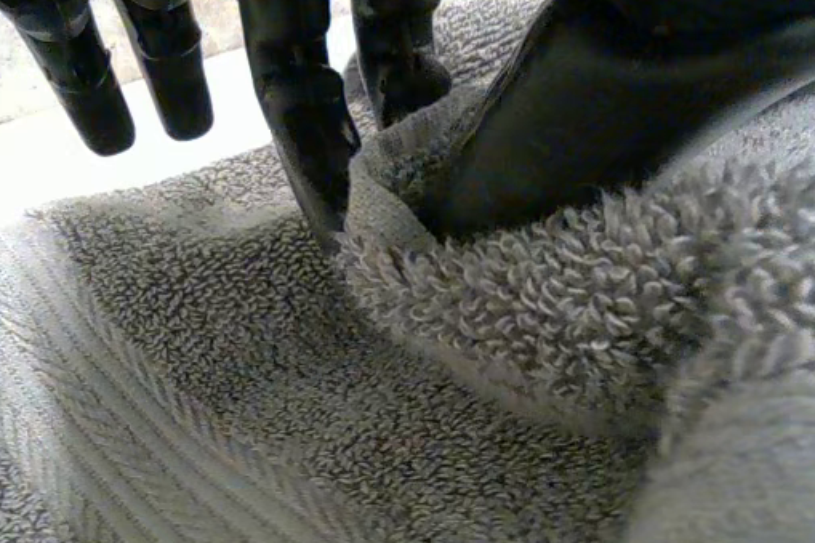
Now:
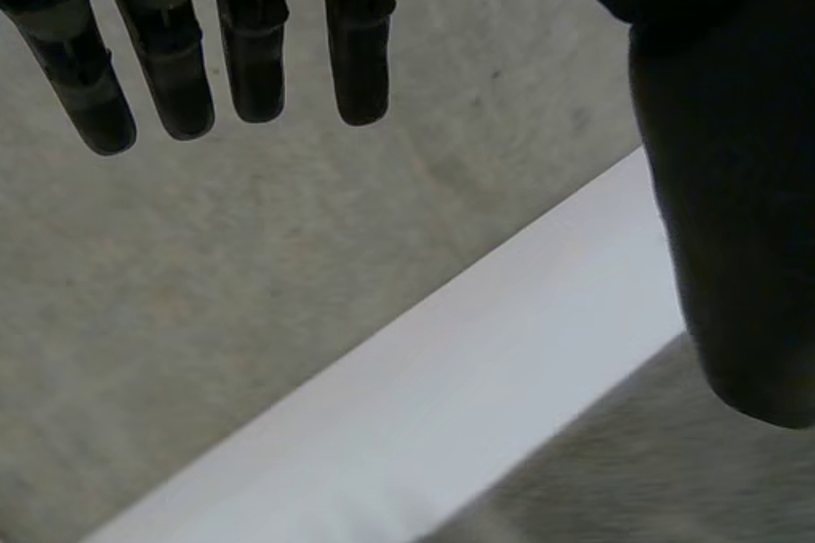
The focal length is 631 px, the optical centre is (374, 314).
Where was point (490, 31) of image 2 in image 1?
out of view
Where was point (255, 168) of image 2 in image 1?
out of view
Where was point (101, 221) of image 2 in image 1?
out of view
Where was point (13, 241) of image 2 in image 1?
out of view
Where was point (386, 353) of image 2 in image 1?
[29, 133]
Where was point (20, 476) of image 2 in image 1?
out of view
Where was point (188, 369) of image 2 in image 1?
out of view
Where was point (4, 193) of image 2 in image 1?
out of view
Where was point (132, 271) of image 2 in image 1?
out of view
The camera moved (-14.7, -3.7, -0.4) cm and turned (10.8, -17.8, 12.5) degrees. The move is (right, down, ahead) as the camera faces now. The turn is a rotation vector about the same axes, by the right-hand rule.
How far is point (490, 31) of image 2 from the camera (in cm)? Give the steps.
Same point in image 1: out of view, so can't triangulate
Estimated depth: about 70.8 cm
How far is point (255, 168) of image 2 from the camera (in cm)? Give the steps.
Same point in image 1: out of view, so can't triangulate
Estimated depth: about 64.9 cm
